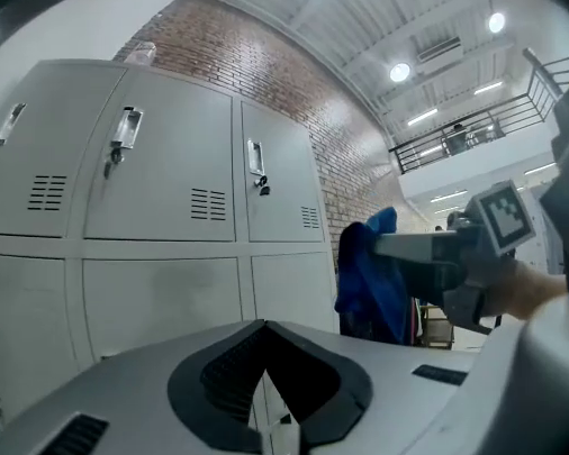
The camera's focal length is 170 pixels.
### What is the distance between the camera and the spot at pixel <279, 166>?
About 461 millimetres

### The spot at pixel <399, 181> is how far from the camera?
About 4170 millimetres

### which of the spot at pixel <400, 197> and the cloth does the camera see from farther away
The spot at pixel <400, 197>

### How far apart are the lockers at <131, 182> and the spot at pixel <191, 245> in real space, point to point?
About 153 millimetres

